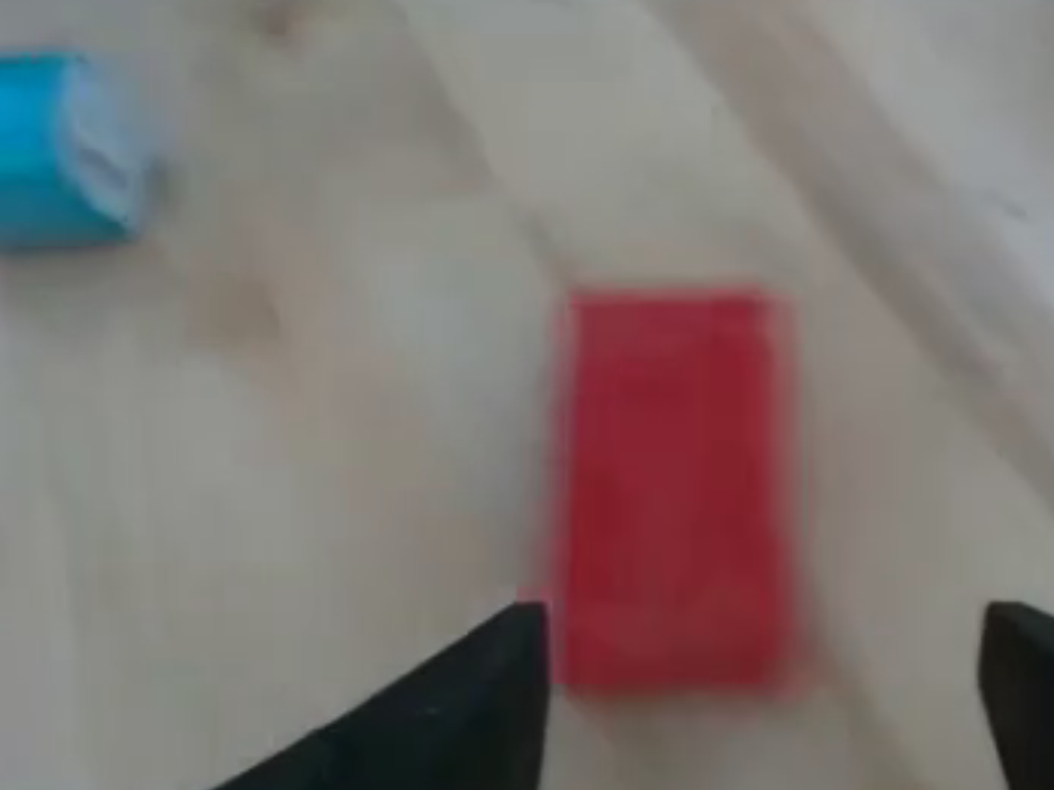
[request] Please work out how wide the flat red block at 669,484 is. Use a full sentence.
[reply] A grasp on the flat red block at 669,484 requires a jaw opening of about 0.032 m.
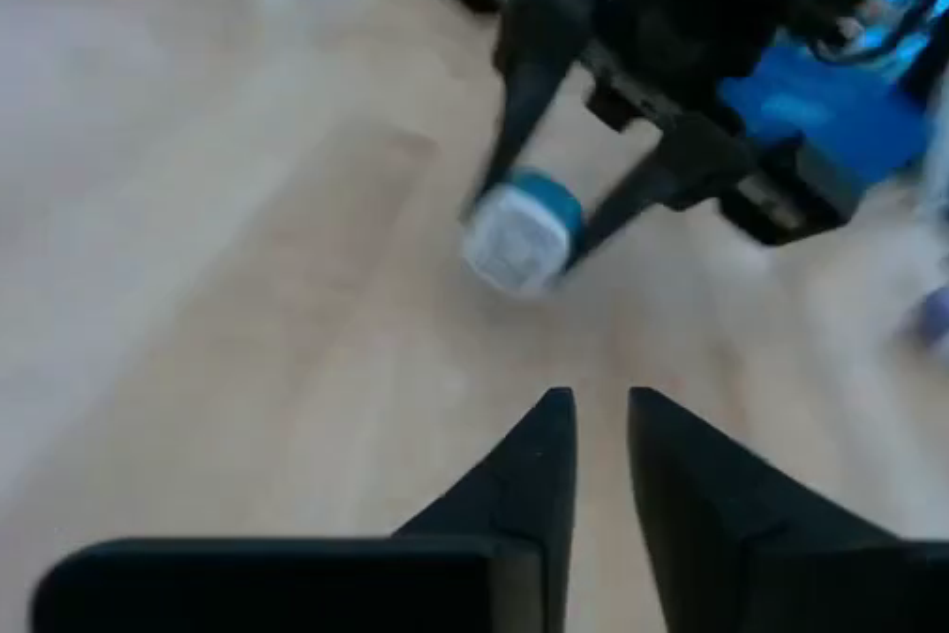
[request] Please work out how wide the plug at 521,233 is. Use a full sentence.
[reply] A grasp on the plug at 521,233 requires a jaw opening of about 0.033 m.
